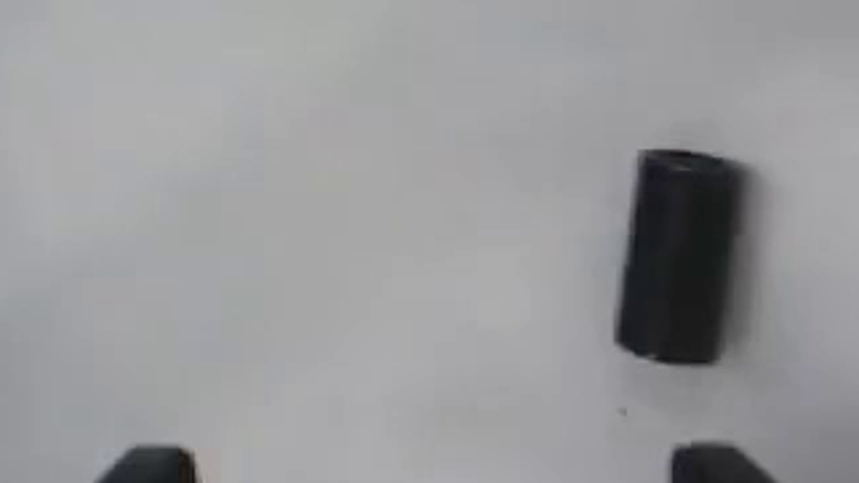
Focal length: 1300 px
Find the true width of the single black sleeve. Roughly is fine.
0.02 m

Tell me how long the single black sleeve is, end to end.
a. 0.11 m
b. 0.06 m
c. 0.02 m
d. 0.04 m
d.

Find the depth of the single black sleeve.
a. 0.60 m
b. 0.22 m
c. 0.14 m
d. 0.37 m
b.

